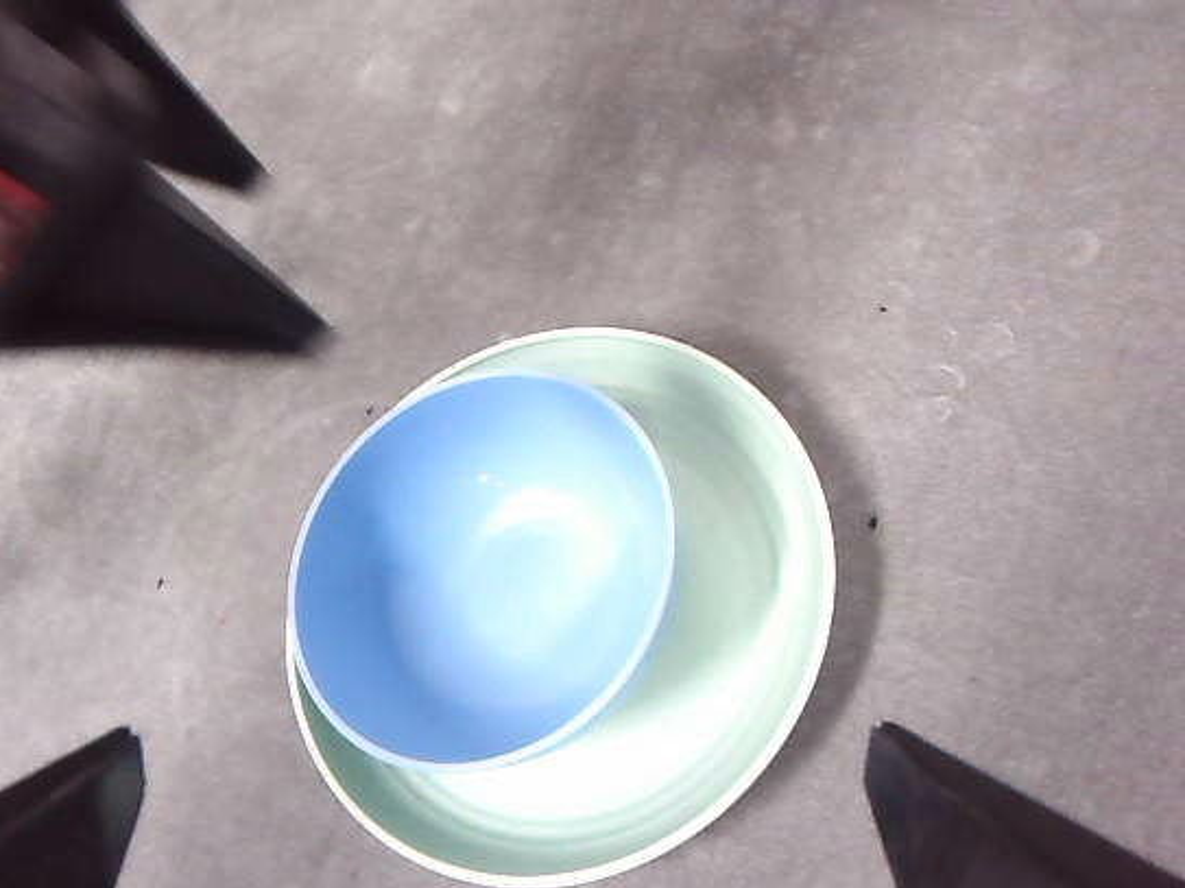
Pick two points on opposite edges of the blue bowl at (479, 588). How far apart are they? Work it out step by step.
True size ≈ 13.1 cm
Edge pixels: (482, 378), (482, 764)
Size in the image = 764 - 378 = 386 px
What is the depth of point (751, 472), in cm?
35.0
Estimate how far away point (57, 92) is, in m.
0.222
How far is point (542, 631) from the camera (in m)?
0.353
